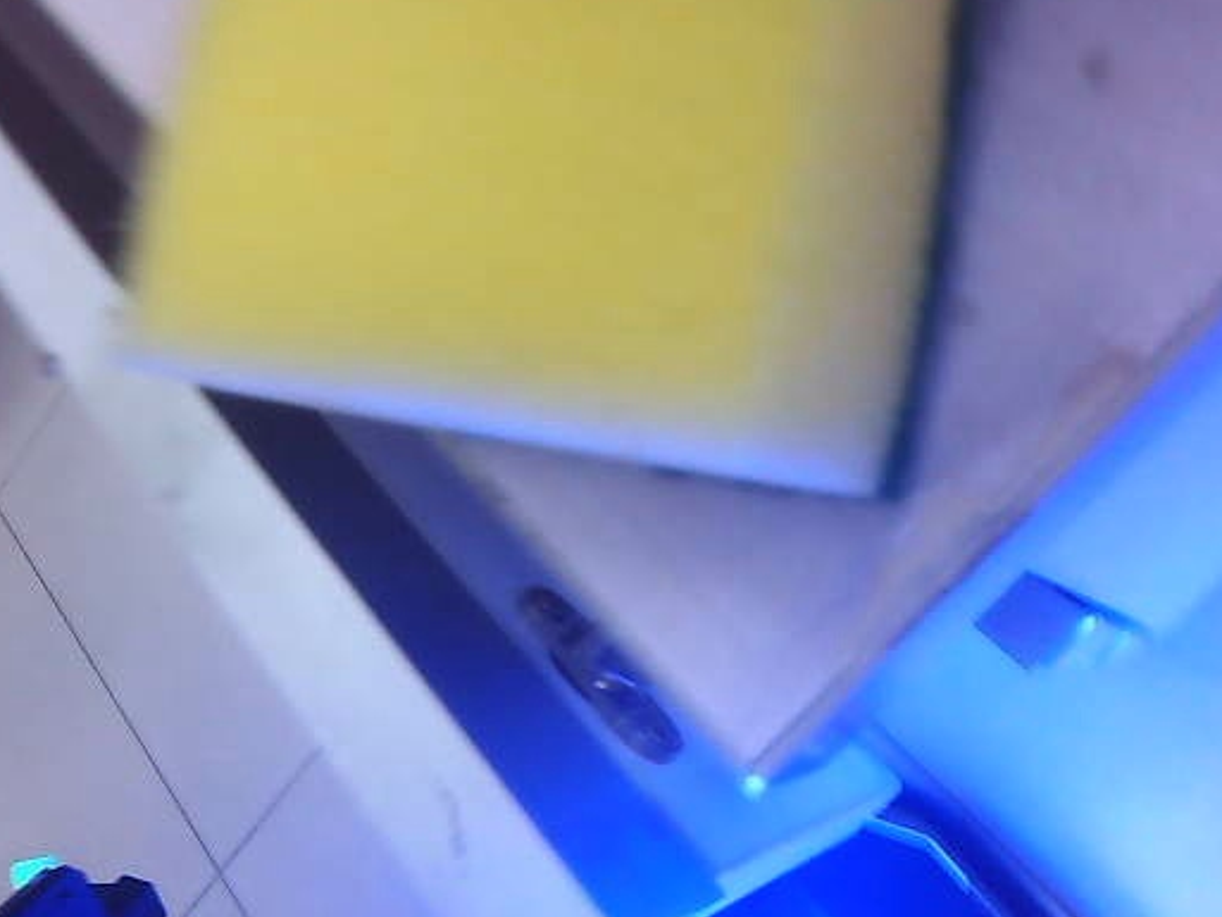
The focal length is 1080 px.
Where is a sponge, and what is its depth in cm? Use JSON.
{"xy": [596, 208], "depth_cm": 7.6}
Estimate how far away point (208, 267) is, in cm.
9.7
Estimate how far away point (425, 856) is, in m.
0.148
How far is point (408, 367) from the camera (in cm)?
8.4
